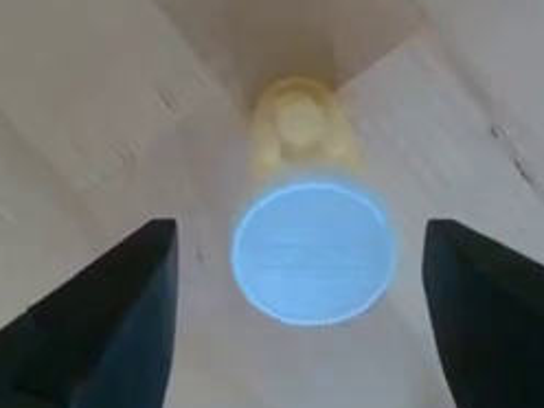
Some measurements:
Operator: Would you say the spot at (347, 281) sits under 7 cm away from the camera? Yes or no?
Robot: no
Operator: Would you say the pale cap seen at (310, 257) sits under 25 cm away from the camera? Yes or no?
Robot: yes
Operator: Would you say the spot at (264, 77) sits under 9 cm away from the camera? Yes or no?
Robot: no
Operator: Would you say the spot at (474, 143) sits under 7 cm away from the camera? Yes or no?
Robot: no
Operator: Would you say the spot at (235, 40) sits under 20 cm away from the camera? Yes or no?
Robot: yes
